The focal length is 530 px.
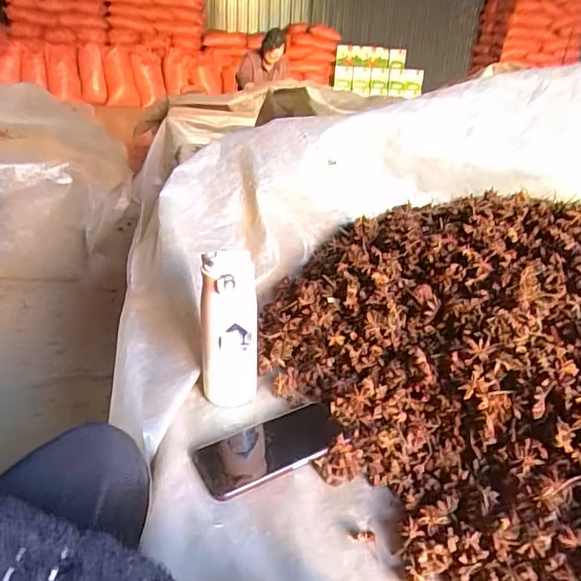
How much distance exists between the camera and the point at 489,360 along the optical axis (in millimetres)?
565

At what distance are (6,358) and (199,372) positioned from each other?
1118mm

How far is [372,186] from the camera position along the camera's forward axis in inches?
37.62

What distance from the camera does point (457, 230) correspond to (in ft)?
2.428

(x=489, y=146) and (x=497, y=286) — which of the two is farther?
(x=489, y=146)

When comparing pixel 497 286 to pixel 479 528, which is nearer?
pixel 479 528

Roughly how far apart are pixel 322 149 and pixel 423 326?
40.8 centimetres

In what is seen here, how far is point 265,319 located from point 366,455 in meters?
0.302

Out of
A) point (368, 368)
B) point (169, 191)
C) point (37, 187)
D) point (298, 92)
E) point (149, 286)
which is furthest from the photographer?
point (37, 187)

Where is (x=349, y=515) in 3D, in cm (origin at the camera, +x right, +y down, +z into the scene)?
(5.8, 22.1, 51.6)

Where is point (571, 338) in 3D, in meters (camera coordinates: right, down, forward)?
(0.310, 0.053, 0.579)

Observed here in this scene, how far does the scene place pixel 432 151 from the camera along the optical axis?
3.111 ft

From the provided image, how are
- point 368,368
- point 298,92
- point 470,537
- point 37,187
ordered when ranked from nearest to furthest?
point 470,537 → point 368,368 → point 298,92 → point 37,187

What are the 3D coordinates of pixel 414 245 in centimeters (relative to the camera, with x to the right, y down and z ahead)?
(18.0, -6.6, 76.4)

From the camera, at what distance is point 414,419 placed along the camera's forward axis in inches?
24.01

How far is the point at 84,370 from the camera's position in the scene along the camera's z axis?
149.6 centimetres

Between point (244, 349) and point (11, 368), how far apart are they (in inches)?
45.10

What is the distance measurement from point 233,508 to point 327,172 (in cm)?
60.6

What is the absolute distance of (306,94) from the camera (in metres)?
1.115

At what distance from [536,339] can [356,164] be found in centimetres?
47.8

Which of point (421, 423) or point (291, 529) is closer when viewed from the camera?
point (291, 529)

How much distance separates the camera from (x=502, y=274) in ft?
2.155

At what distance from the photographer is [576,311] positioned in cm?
59.5
